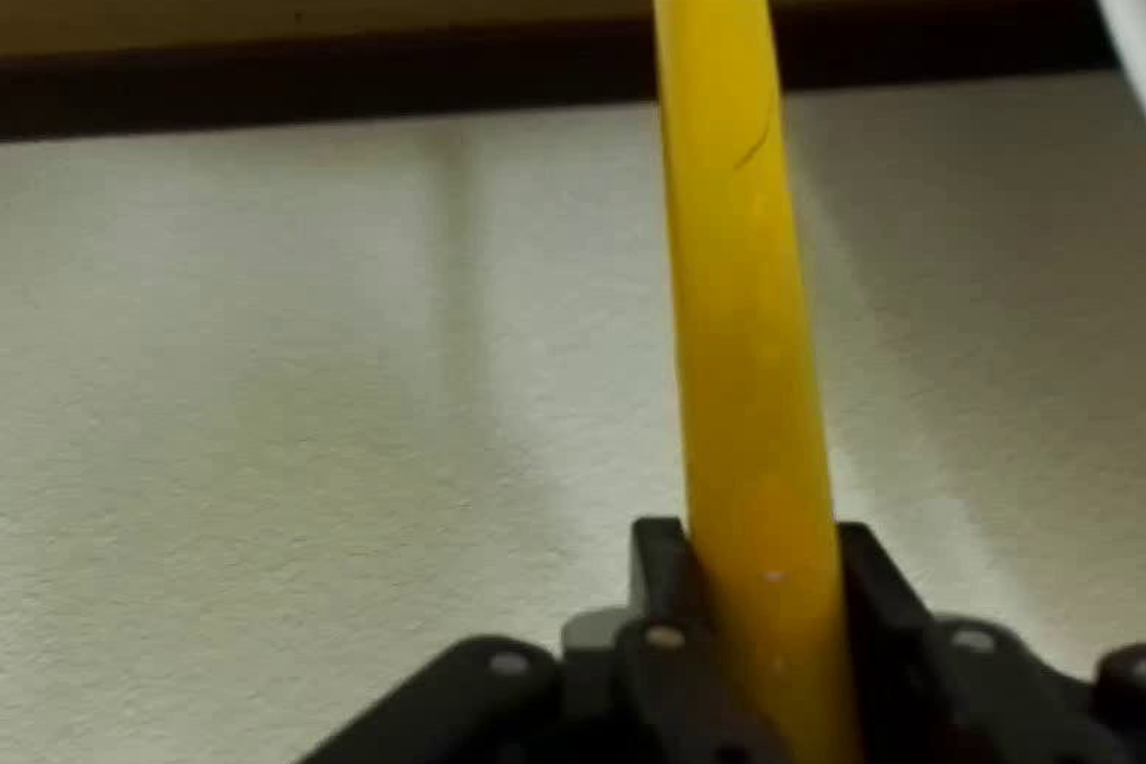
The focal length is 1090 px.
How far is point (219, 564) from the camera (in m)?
0.591
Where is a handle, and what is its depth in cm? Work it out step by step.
Location: (745, 299)
Endpoints: (679, 386), (814, 371)
Size in the image = sqrt((814 - 679)**2 + (386 - 371)**2) = 136 px
Real size ~ 2.0 cm
Distance from the camera = focal length * real size / size in the image = 1090 * 2.0 / 136 = 16.0 cm
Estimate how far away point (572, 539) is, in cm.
59.3
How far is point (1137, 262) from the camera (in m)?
0.701
